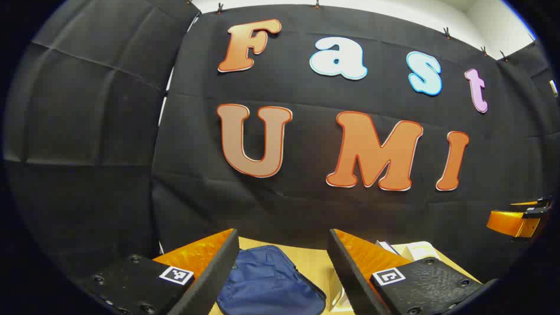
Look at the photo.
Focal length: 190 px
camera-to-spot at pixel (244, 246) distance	86.8 cm.
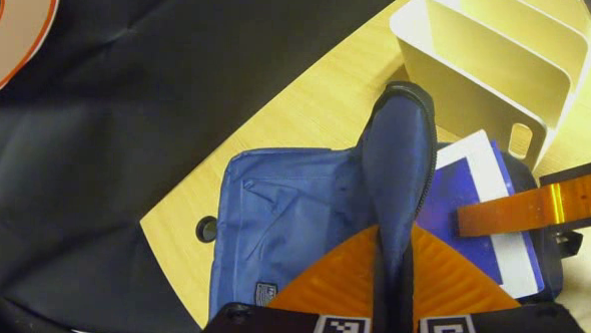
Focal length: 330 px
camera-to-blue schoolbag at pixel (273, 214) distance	41.9 cm.
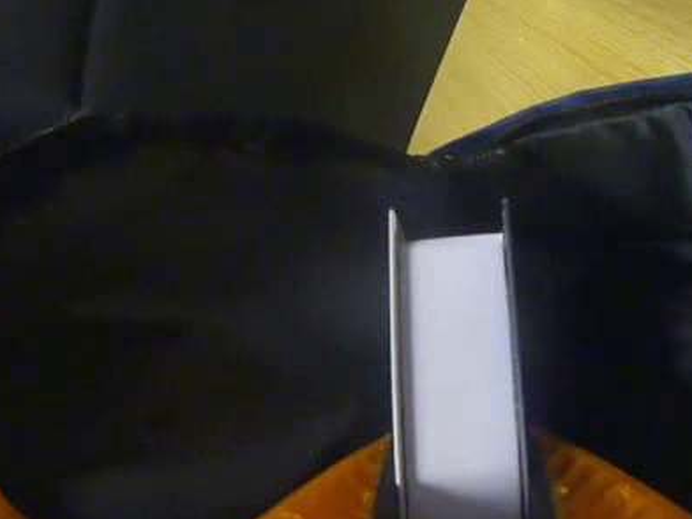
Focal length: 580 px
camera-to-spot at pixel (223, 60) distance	41.2 cm.
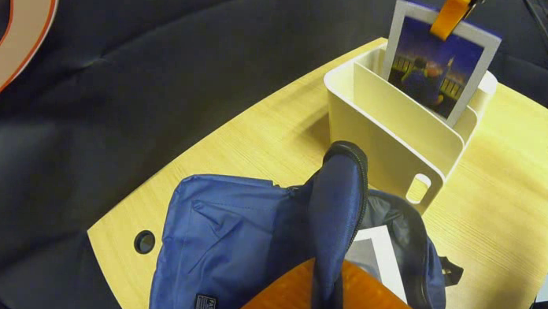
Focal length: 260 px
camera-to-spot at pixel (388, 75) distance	40.1 cm.
